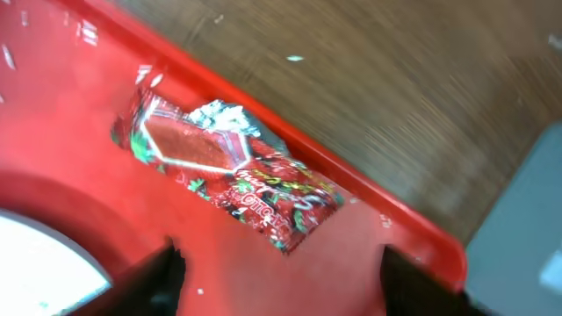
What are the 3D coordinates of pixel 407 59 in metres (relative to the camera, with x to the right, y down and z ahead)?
(0.087, -0.069, 0.196)

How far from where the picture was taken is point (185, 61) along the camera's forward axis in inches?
5.61

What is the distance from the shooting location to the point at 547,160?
23.7cm

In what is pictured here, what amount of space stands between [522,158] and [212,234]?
27.5 cm

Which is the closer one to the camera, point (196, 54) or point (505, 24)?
point (196, 54)

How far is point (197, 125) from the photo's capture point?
157 mm

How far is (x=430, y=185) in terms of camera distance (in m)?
0.230

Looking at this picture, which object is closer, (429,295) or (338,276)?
(429,295)

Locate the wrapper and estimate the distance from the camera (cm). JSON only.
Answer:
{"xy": [270, 204], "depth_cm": 16.9}

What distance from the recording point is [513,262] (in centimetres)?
22.5

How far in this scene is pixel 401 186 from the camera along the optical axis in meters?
0.222

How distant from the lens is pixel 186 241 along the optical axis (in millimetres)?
181

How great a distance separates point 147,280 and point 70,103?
12.0 cm

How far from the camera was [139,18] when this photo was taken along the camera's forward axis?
5.78 inches

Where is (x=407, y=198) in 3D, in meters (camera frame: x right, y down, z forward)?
(0.100, 0.032, 0.226)

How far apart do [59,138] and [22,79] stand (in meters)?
0.031

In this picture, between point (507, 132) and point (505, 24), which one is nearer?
point (505, 24)

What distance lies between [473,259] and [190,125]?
0.260 meters
